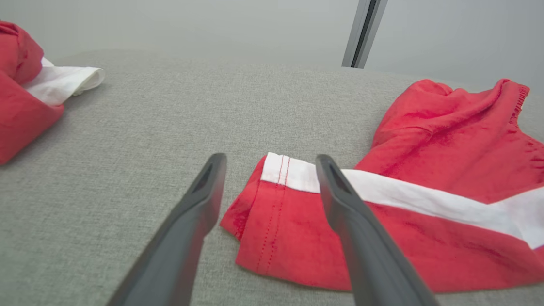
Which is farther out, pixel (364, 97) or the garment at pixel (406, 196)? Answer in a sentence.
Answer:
Between pixel (364, 97) and the garment at pixel (406, 196), the greater distance from the camera belongs to pixel (364, 97).
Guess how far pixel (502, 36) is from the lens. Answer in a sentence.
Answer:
The estimated depth of pixel (502, 36) from the camera is 58.7 cm.
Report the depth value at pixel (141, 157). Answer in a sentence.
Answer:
From where the picture was taken, pixel (141, 157) is about 19.3 cm away.
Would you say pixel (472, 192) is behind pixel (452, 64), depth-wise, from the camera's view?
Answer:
Nope.
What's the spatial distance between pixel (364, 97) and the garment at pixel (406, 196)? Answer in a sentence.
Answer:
A straight line from pixel (364, 97) to the garment at pixel (406, 196) would be 18.3 cm long.
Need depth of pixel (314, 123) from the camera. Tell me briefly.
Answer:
The range from the camera to pixel (314, 123) is 24.1 cm.
